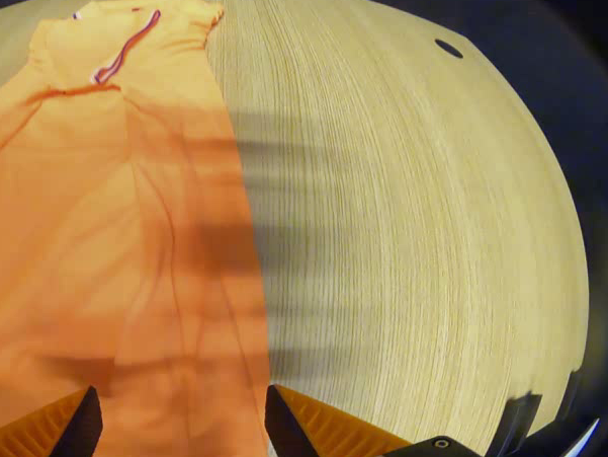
- Is it the case that the surface at (266, 130) lies farther from the camera than the surface at (76, 169)?
Options: No | Yes
- Yes
- Determine whether the surface at (239, 161) is positioned farther from the camera than the surface at (115, 196).
Options: Yes | No
- Yes
- Say the depth of the surface at (102, 338).
Options: 0.799 m | 0.264 m | 0.459 m | 0.152 m
- 0.152 m
- The surface at (120, 267) is how far from the camera?
Options: 0.082 m | 0.039 m | 0.019 m | 0.172 m
- 0.172 m
- What is the direct line distance between the surface at (102, 338) and the surface at (268, 334)?
Options: 0.027 m | 0.053 m | 0.014 m | 0.102 m
- 0.102 m
- distance from camera to the surface at (268, 334)?
Options: 0.107 m | 0.188 m
- 0.188 m
- Checking: how far is the surface at (239, 161) from the surface at (266, 130)?
Options: 0.029 m | 0.044 m | 0.067 m | 0.101 m
- 0.044 m
